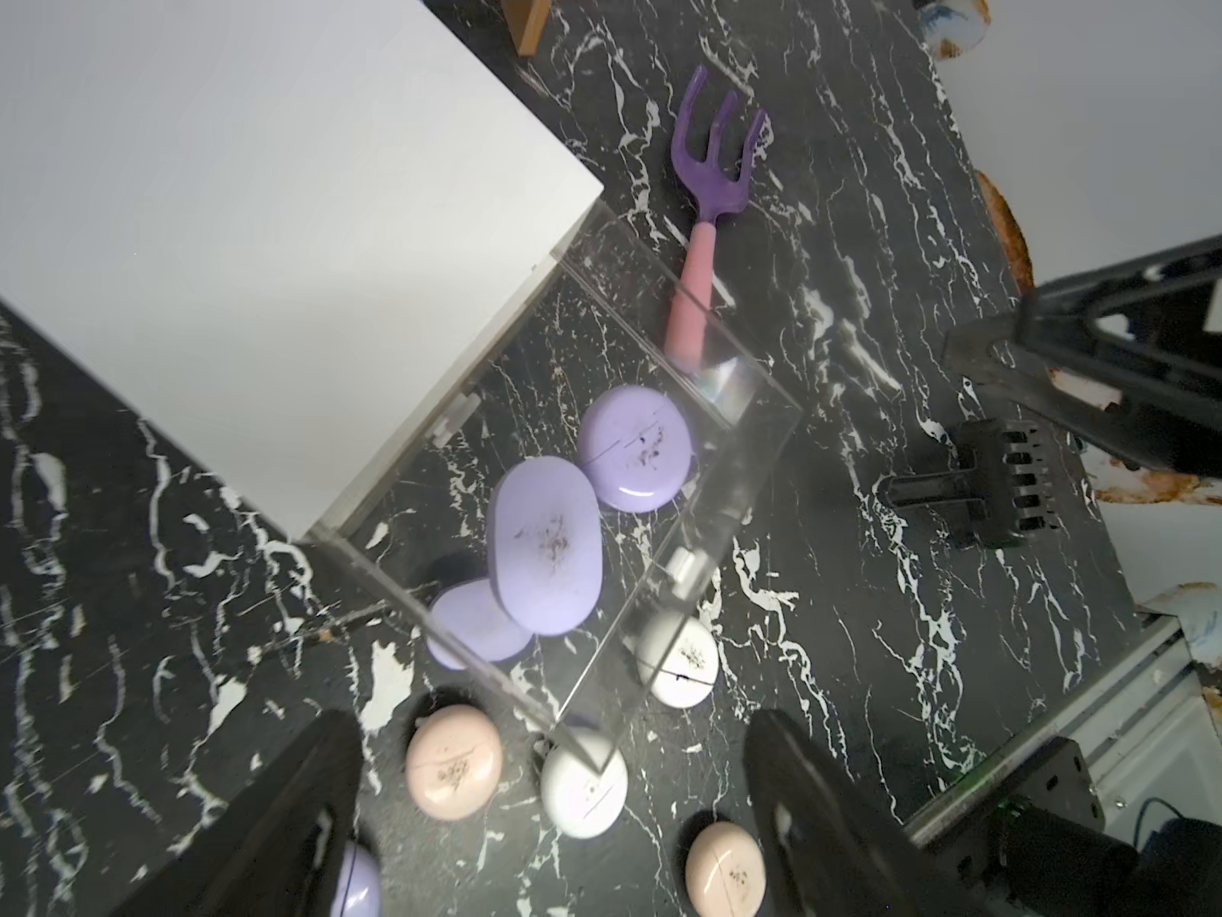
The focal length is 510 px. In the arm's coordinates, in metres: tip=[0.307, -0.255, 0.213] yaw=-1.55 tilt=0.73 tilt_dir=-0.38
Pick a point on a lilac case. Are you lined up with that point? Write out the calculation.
Lilac case: at (545, 545)
Going straight down, the gripper lands at: (437, 619)
Gap right in the picture ≈ 0.025 m
Gap up in the picture ≈ 0.034 m
Picture right, in the arm's axes = (cos(yaw), sin(yaw)) = (cos(-1.55), sin(-1.55)) = (0.021, -1.000)
Picture up, in the arm's axes = (-sin(yaw), cos(yaw)) = (1.000, 0.021)
Move = gap right × picture right + gap up × picture up = 0.025 × (0.021, -1.000) + 0.034 × (1.000, 0.021) = (0.035, -0.024) m
Target = tip + move = (0.307, -0.255) + (0.035, -0.024) = (0.342, -0.279) m
Distance to move = √(0.035² + (-0.024)²) = 0.042 m
Lined up (within 0.02 m)? 0.042 ≥ 0.02, so no
